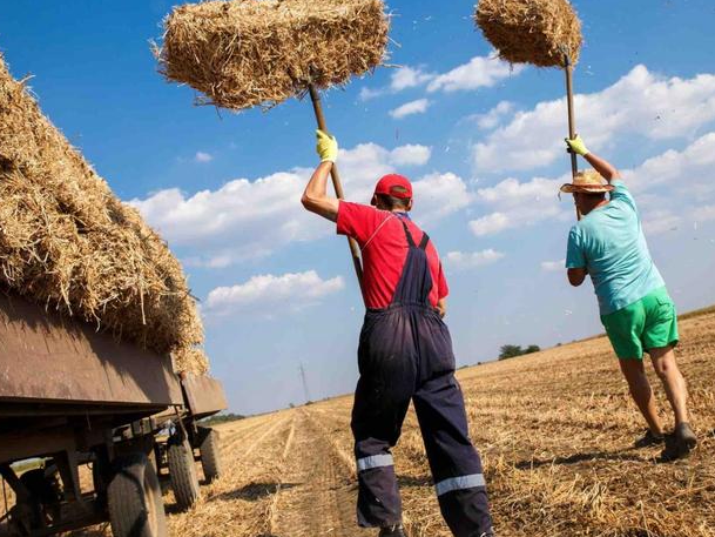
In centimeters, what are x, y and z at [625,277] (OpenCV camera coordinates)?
(180, 6, 479)

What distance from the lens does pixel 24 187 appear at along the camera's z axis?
342 cm

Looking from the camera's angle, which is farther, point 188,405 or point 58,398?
point 188,405

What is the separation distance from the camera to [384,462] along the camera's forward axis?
3.67 m

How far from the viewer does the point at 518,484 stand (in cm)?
452

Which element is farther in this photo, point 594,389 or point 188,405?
point 594,389

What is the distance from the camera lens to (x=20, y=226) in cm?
323

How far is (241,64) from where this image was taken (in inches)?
228

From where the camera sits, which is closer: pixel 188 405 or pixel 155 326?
pixel 155 326

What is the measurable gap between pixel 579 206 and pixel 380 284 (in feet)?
7.09

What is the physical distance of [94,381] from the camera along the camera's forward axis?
396cm

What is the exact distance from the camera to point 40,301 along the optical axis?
3497mm

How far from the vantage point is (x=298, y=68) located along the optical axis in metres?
5.94

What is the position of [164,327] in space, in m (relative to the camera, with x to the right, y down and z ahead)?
(-1.50, 0.46, 5.61)

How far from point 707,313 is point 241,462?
34087 millimetres

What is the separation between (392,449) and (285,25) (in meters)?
4.42

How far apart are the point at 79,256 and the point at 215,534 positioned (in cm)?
280

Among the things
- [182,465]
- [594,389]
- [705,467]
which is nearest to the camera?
[705,467]

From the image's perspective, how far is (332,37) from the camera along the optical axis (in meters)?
6.08

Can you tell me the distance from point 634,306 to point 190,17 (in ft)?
13.2

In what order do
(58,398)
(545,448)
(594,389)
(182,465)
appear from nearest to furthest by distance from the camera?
(58,398) < (545,448) < (182,465) < (594,389)

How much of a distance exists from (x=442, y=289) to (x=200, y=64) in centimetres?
299

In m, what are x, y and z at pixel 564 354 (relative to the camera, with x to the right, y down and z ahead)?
(8.32, 3.45, 28.70)
